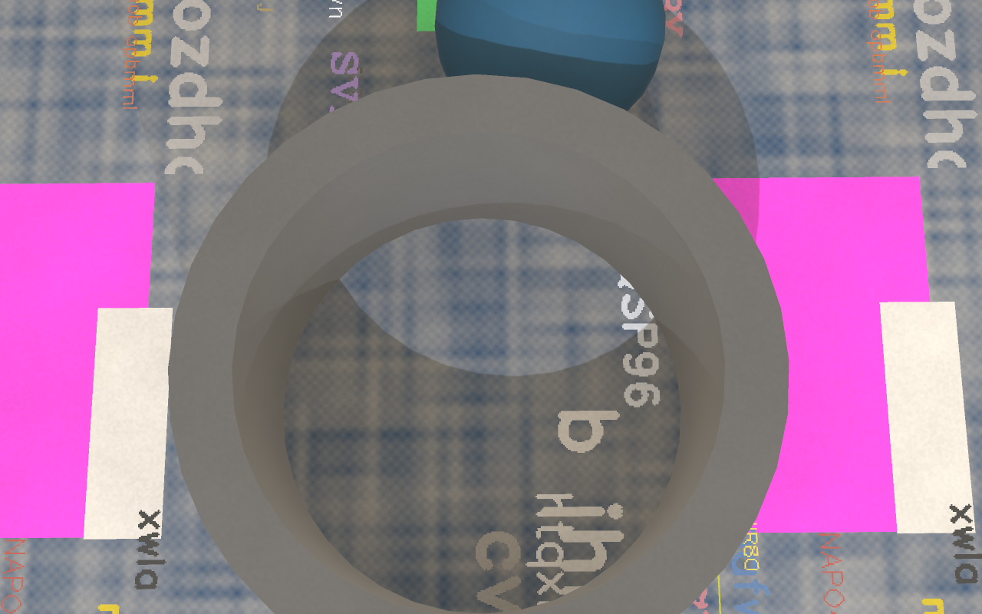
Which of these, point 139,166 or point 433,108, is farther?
point 139,166

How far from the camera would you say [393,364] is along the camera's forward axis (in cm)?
24.3

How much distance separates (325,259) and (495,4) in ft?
0.18

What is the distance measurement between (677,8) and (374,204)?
0.08m

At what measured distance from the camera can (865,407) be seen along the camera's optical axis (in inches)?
9.49

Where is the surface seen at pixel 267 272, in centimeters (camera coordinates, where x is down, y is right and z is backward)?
(-0.6, -3.6, -20.4)

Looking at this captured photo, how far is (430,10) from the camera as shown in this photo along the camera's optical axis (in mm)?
260

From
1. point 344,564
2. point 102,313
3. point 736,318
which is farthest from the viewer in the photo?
point 102,313

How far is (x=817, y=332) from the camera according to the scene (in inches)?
9.62

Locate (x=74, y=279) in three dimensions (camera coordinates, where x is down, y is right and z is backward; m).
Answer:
(-0.005, -0.082, -0.247)

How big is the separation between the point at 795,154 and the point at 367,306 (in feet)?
0.30

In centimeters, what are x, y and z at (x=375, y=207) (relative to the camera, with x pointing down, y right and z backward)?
(-1.8, -2.1, -22.6)

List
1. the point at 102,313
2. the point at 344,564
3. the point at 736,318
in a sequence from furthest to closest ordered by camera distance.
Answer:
the point at 102,313, the point at 344,564, the point at 736,318

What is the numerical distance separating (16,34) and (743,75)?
0.15m

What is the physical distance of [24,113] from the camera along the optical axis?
0.837ft

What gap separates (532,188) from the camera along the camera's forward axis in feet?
0.75

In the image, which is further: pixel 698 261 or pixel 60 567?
pixel 60 567

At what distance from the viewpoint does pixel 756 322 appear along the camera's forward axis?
19.6 centimetres

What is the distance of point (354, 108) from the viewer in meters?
0.20

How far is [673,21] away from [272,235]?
0.10 metres

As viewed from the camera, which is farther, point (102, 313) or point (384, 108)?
point (102, 313)

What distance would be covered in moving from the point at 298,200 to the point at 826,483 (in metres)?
0.11

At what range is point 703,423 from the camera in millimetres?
211
